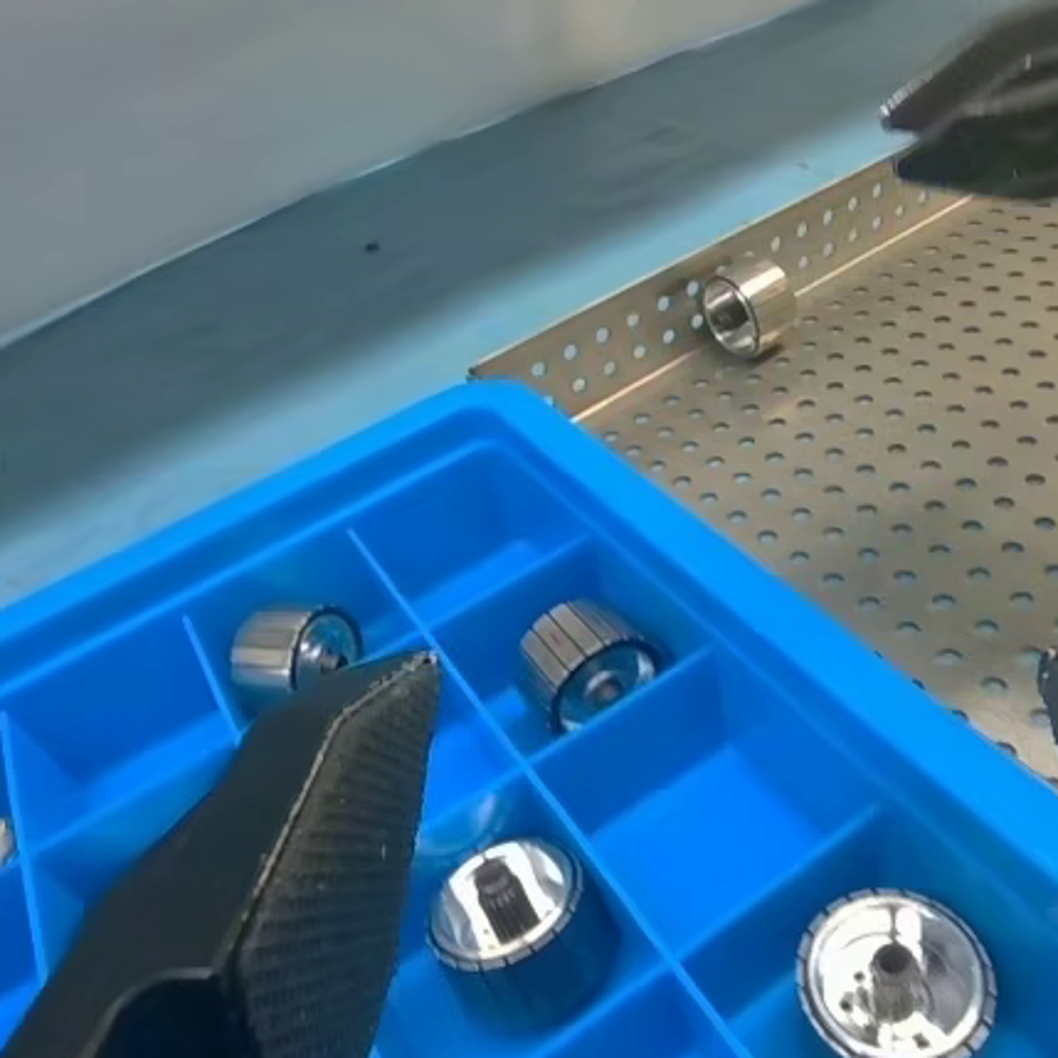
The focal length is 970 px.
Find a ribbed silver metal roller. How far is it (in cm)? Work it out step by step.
Pixel: (583, 654)
Edge pixels: (526, 694), (630, 625)
Apparent size = √((630 − 526)² + (694 − 625)²) = 125 px
Actual size ≈ 3.1 cm
Depth = focal length × actual size ÷ apparent size = 970 × 3.1 ÷ 125 = 24.1 cm
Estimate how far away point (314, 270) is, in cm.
53.8
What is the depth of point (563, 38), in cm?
62.9
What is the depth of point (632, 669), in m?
0.245
